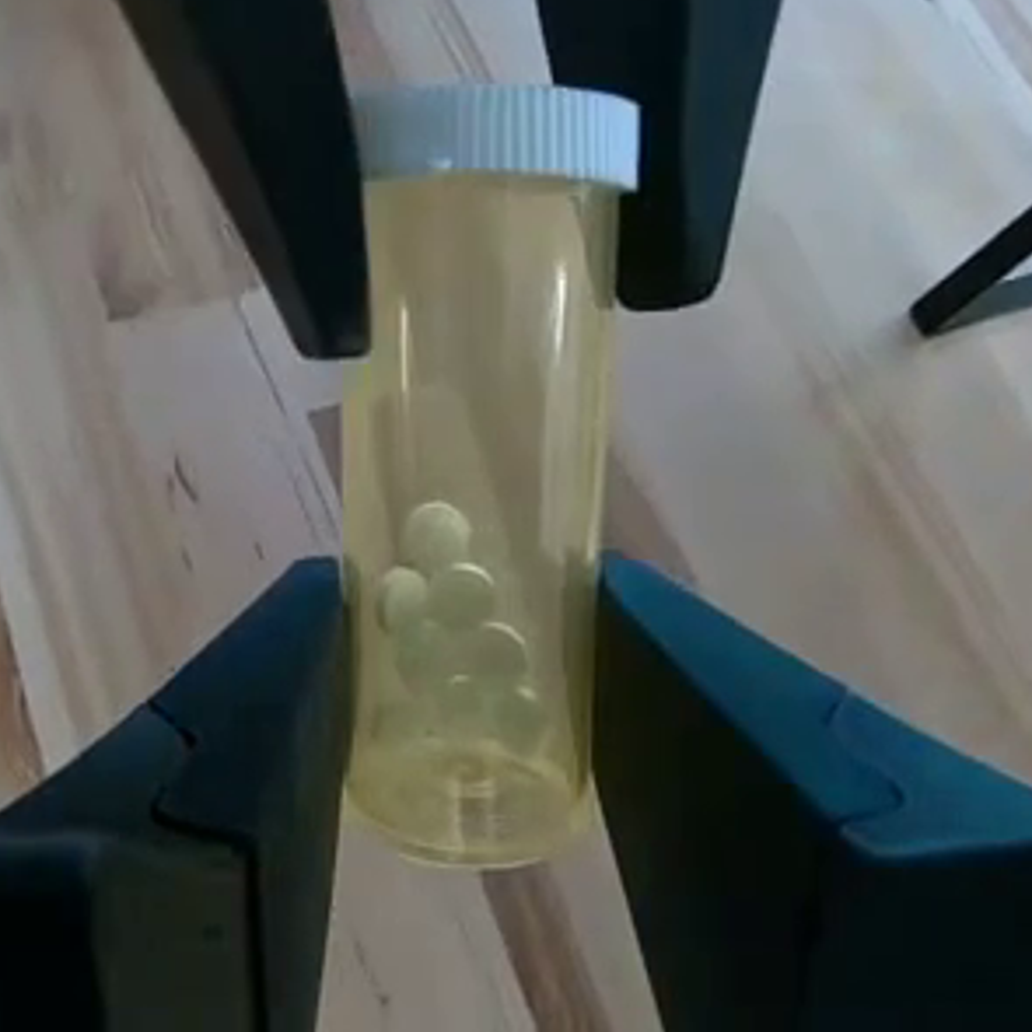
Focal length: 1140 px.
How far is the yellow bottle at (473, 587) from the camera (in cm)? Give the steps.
Physical size ≈ 6.4 cm
Endpoints: (461, 864), (496, 89)
Apparent size = √((496 − 461)² + (864 − 89)²) = 776 px
Depth = focal length × physical size / apparent size = 1140 × 6.4 / 776 = 9.4 cm
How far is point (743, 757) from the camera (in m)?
0.07
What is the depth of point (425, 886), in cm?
26.1
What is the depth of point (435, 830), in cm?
9.6
